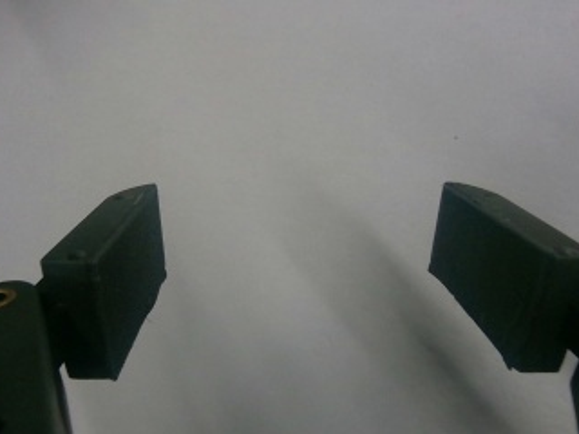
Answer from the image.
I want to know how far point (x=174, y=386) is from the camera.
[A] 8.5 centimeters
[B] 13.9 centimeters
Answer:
[B] 13.9 centimeters
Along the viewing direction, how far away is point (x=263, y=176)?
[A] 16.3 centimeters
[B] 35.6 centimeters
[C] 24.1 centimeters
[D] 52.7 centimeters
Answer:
[A] 16.3 centimeters
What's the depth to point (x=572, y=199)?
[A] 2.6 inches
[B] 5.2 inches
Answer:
[B] 5.2 inches
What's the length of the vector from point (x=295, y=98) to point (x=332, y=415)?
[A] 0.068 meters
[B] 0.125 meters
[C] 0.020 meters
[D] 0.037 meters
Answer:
[B] 0.125 meters
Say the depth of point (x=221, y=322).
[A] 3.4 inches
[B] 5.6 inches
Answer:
[B] 5.6 inches
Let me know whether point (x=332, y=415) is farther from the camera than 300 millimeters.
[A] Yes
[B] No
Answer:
[B] No
